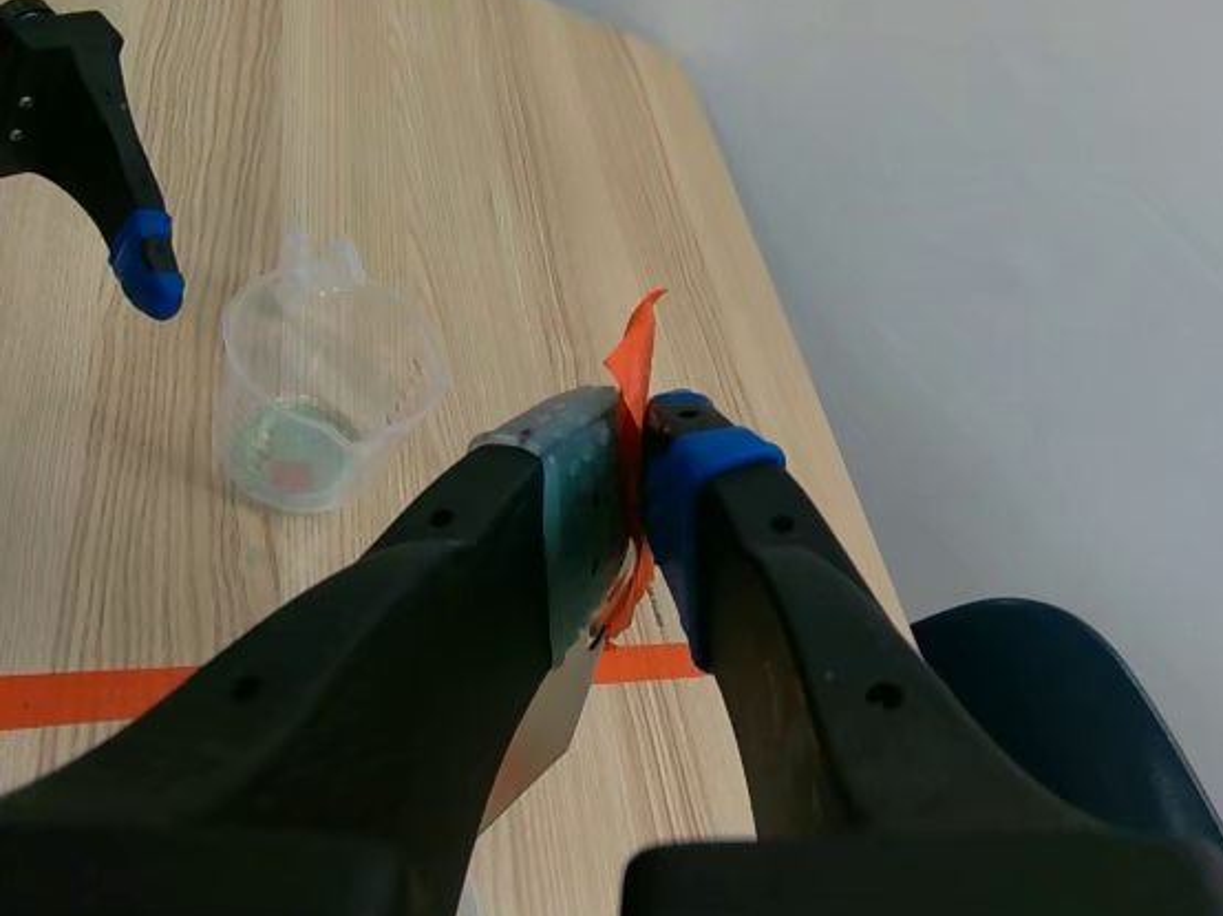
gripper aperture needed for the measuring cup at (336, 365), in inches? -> 4.3 inches
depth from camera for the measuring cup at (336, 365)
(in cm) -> 44.5 centimeters
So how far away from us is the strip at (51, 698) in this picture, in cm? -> 30.9 centimeters
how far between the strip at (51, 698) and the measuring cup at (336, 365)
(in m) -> 0.192 meters
